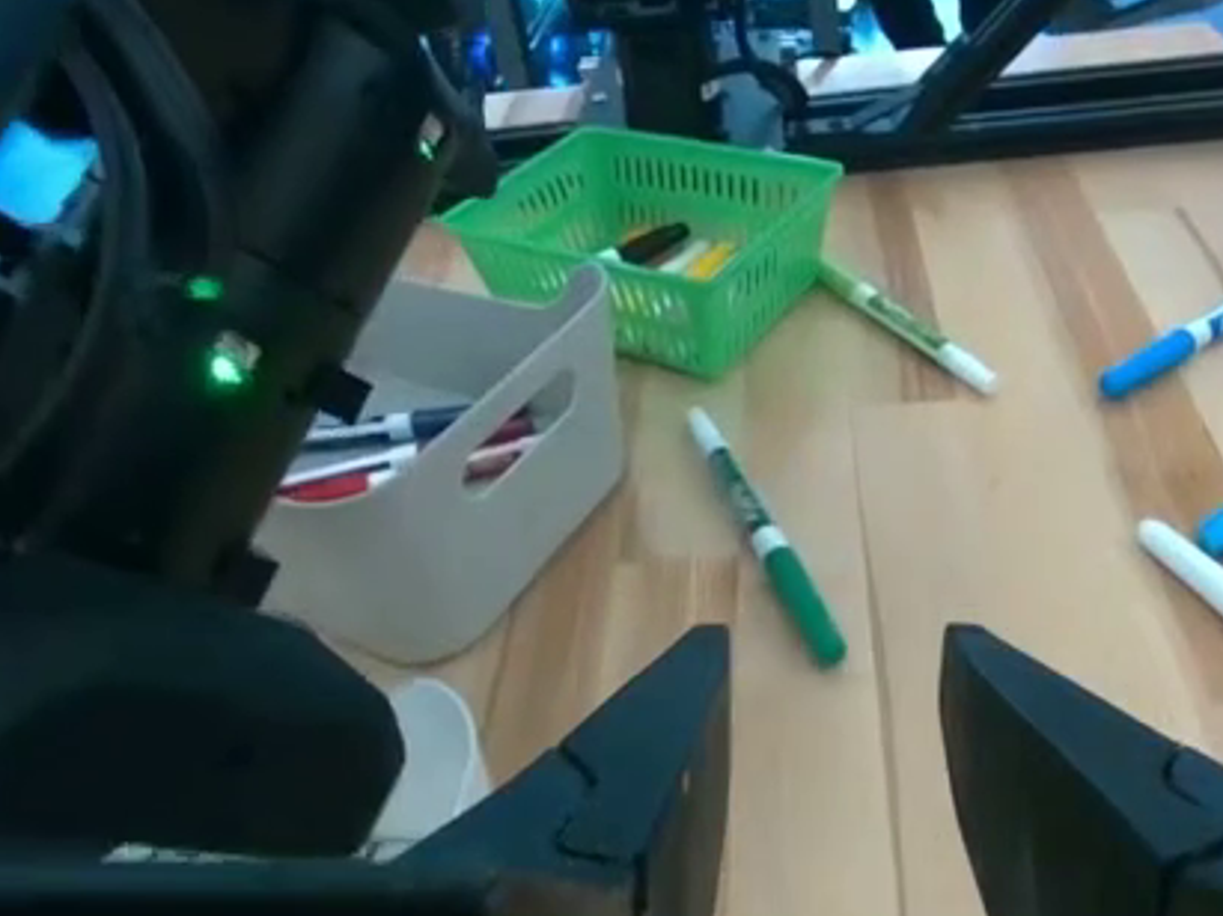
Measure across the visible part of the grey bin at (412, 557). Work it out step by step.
Real size ≈ 14.2 cm
Opposite edges: (362, 647), (542, 308)
Size in the image = √((542 − 362)² + (647 − 308)²) = 384 px
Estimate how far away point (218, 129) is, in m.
0.159
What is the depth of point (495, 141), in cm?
59.9
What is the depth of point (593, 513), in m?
0.365
